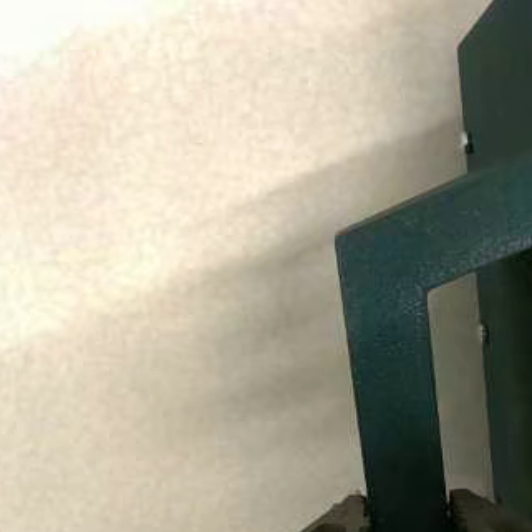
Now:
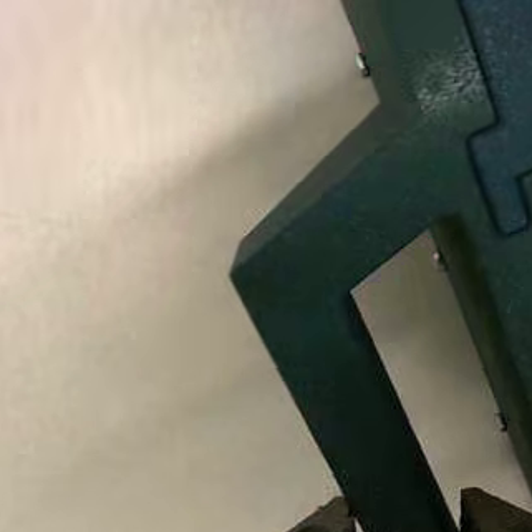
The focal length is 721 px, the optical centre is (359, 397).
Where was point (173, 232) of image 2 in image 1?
out of view
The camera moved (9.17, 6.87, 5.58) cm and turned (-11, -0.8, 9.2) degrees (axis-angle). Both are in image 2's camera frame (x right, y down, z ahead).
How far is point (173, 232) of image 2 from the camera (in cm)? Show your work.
Same point in image 1: out of view, so can't triangulate
Depth: about 19.5 cm
